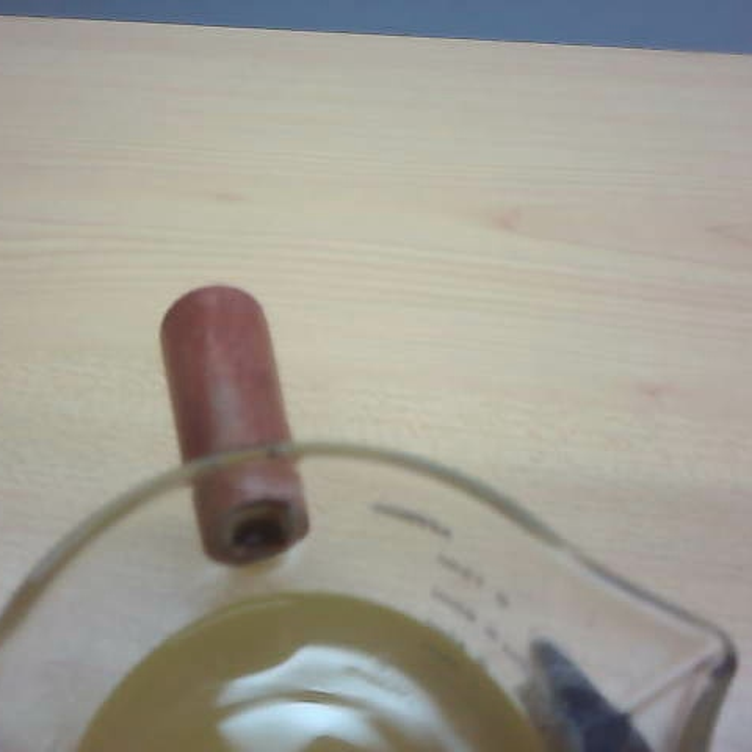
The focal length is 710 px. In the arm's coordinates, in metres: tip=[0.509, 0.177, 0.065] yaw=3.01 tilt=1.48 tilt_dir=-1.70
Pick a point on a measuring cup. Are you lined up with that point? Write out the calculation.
Measuring cup: pixel (608, 666)
Where the gripper would land if lowered vertically: (253, 725)
Error right in the picture ≈ 0.057 m
Error up in the picture ≈ 0.013 m
Picture right, in the arm's axes = (cos(yaw), sin(yaw)) = (cos(3.01), sin(3.01)) = (-0.991, 0.131)
Picture up, in the arm's axes = (-sin(yaw), cos(yaw)) = (-0.131, -0.991)
Move = error right · picture right + error up · picture up = 0.057 · (-0.991, 0.131) + 0.013 · (-0.131, -0.991) = (-0.058, -0.005) m
Goal = tip + move = (0.509, 0.177) + (-0.058, -0.005) = (0.451, 0.172) m
Distance to move = √((-0.058)² + (-0.005)²) = 0.058 m
Lined up (within 0.02 m)? 0.058 ≥ 0.02, so no
